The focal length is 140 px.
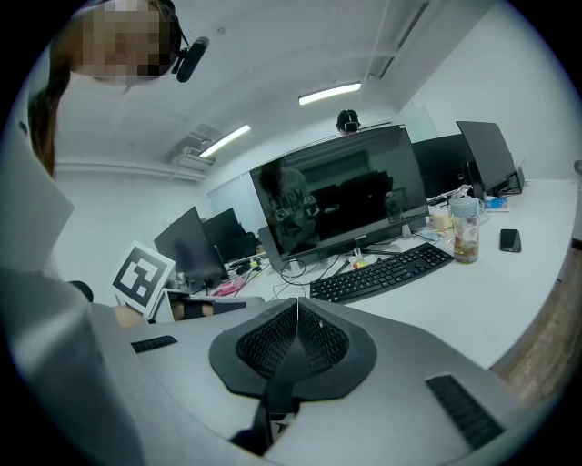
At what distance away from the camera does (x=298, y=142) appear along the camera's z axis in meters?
2.682

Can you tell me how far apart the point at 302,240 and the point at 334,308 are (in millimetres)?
406

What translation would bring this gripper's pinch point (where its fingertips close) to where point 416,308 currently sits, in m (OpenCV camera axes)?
(0.252, 0.104, 0.103)

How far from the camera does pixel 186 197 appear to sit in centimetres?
287.2

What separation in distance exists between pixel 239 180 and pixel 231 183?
0.794ft

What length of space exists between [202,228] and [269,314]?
65.0cm

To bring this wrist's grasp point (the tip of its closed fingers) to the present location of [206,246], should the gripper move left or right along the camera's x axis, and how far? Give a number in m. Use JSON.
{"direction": "left", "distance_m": 0.426}

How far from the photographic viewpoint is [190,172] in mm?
2674

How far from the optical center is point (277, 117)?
102.17 inches

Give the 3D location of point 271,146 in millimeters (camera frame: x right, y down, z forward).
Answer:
(-587, -1962, 2774)

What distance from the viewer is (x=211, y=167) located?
3077 millimetres

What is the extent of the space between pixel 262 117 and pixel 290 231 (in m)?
3.536

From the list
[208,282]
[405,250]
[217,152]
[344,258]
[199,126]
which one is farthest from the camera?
[217,152]

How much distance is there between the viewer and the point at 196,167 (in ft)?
9.301

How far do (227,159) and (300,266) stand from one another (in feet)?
11.542

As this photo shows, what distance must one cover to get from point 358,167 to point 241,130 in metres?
2.630

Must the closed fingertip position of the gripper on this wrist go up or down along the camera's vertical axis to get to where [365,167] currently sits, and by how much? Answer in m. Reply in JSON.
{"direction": "up", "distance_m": 0.276}

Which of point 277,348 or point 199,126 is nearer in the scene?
point 277,348

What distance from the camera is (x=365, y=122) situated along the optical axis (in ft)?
7.764

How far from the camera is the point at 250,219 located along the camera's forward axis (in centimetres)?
318.2

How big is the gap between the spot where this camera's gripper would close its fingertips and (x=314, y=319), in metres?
0.031

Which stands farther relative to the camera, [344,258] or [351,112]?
[351,112]

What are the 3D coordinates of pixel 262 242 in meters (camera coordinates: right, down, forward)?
(-0.173, 0.047, 0.664)

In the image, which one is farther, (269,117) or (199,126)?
(269,117)

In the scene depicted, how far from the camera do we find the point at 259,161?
9.462 feet

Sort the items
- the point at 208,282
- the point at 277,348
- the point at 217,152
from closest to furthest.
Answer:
the point at 277,348 < the point at 208,282 < the point at 217,152

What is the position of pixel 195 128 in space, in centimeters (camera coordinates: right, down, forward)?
(-216.4, -220.5, 208.7)
